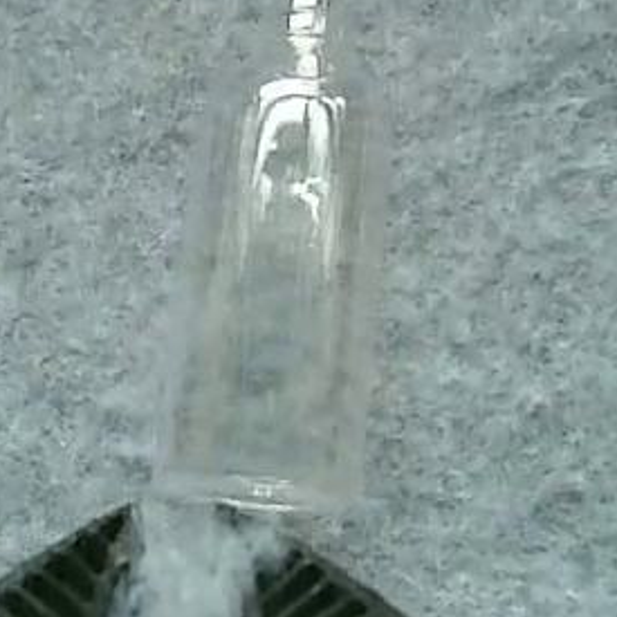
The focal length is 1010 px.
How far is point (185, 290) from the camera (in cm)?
23.4
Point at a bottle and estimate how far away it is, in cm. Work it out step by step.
Pixel: (277, 299)
Endpoints: (184, 230), (380, 253)
Size in the image = √((380 − 184)² + (253 − 230)²) = 197 px
Real size ≈ 4.6 cm
Depth = focal length × real size / size in the image = 1010 × 4.6 / 197 = 23.6 cm
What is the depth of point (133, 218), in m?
0.240
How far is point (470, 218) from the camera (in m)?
0.223
